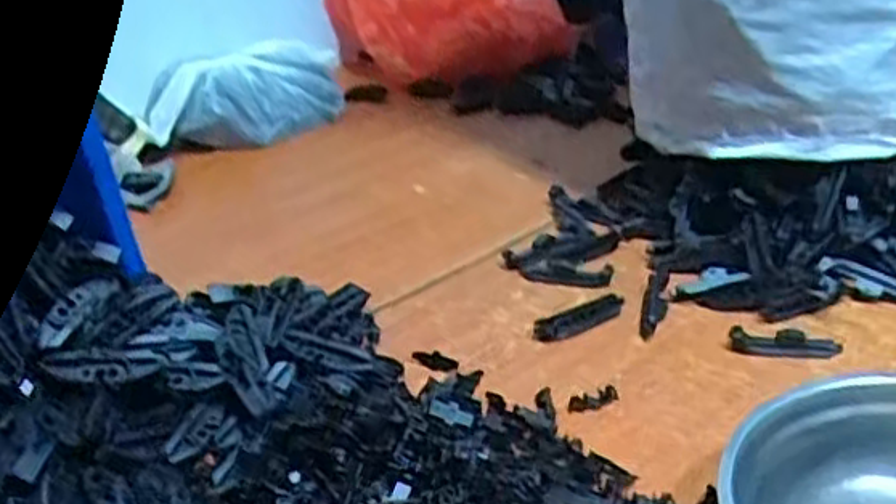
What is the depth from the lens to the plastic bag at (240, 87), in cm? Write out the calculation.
Edges: (138, 124), (336, 76)
Real size across the line of sight ≈ 22.4 cm
Apparent size = sqrt((336 - 138)^2 + (124 - 76)^2) = 204 px
Focal length ≈ 960 px
Depth = focal length * real size / apparent size = 960 * 22.4 / 204 = 105.4 cm
